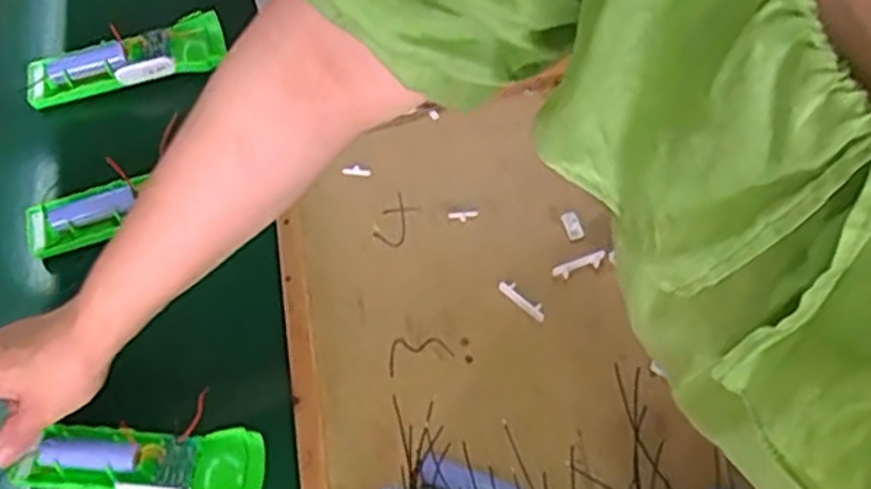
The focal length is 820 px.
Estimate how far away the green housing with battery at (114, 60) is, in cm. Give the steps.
Endpoints: (26, 82), (224, 37)
True span ≈ 16.3 cm
Span in pixels = √((224 - 26)² + (82 - 37)²) = 203 px
Depth = focal length · true span / span in pixels = 820 · 16.3 / 203 = 65.8 cm
